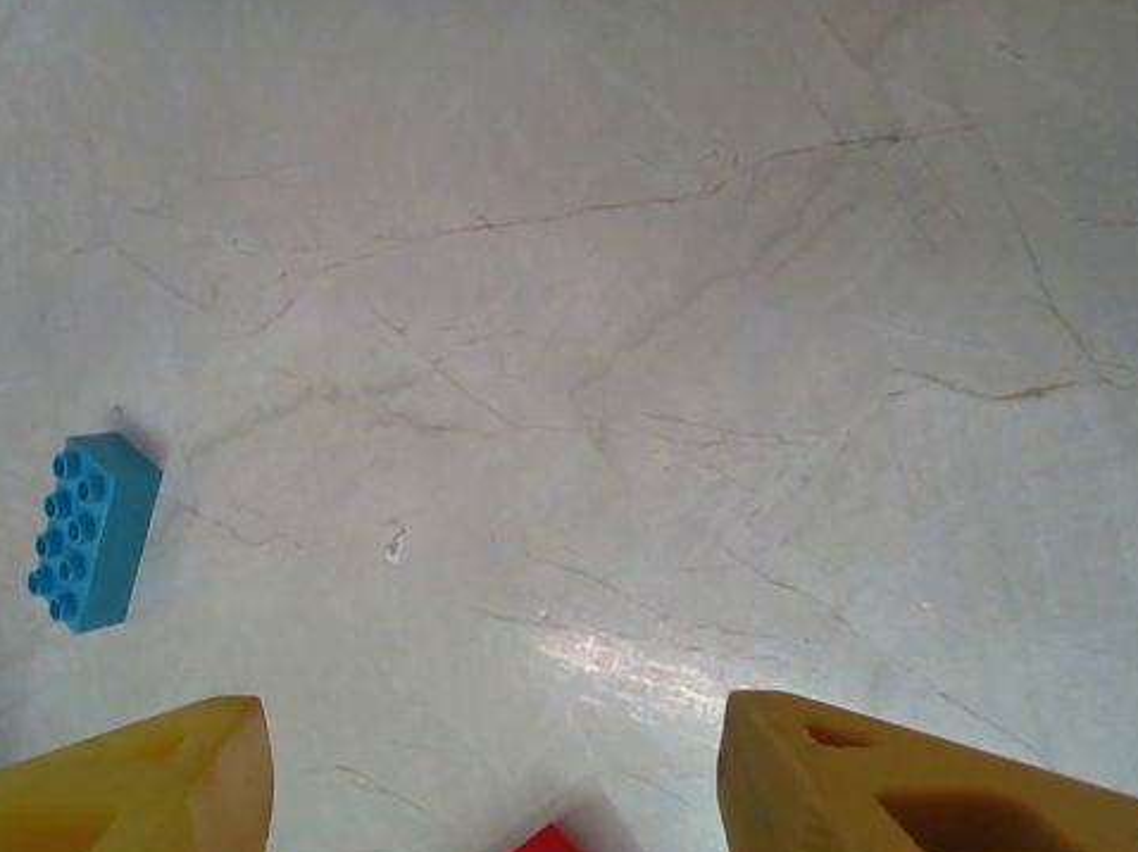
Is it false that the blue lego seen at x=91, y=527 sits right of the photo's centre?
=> yes
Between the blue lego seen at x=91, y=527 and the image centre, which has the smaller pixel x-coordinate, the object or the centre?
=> the object
